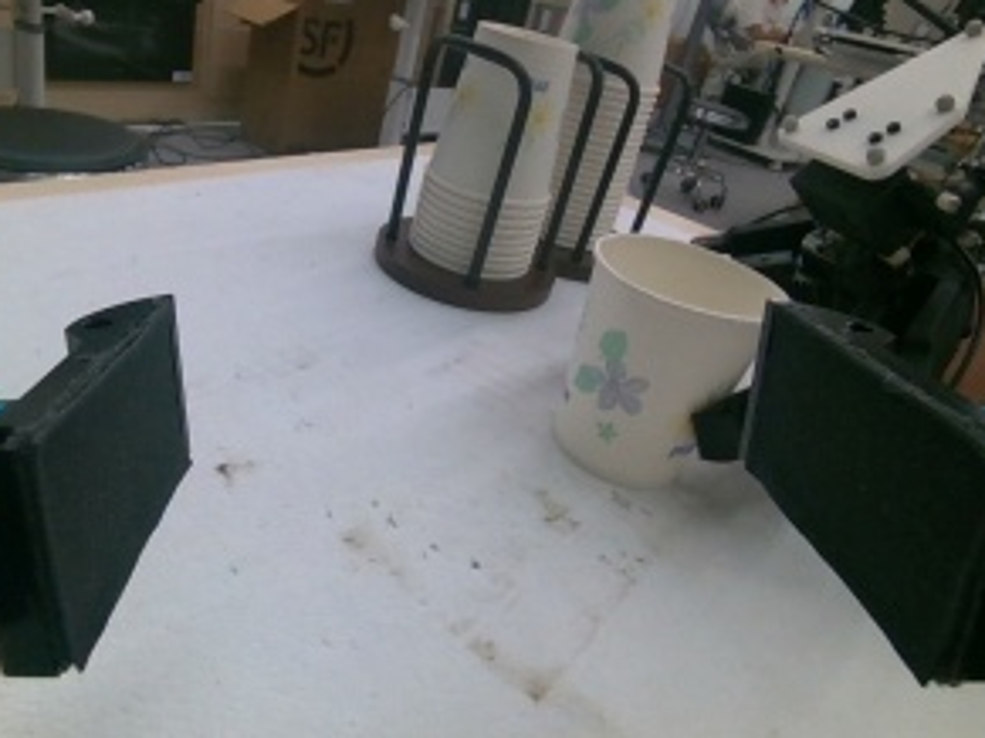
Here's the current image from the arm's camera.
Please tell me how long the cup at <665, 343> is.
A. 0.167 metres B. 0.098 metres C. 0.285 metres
B

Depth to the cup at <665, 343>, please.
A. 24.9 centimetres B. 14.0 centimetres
A

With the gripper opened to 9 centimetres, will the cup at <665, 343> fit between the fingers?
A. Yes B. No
A

